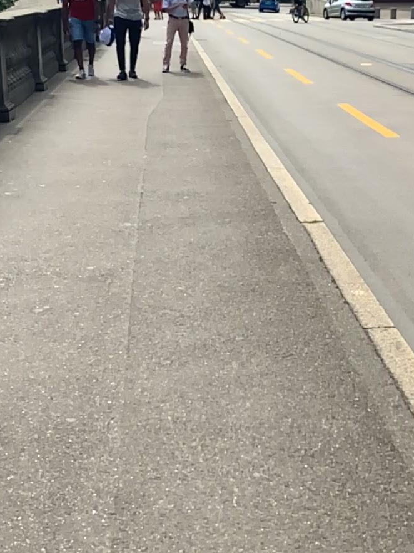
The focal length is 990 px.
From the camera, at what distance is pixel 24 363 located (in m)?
3.96

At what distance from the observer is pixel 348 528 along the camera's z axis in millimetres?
2750

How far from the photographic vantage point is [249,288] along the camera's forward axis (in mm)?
4860

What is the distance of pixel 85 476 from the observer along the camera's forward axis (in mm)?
3058

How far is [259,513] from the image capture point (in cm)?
284

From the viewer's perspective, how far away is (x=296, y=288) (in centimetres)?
488

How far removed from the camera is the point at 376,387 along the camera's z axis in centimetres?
370

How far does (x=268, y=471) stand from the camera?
3.07 metres
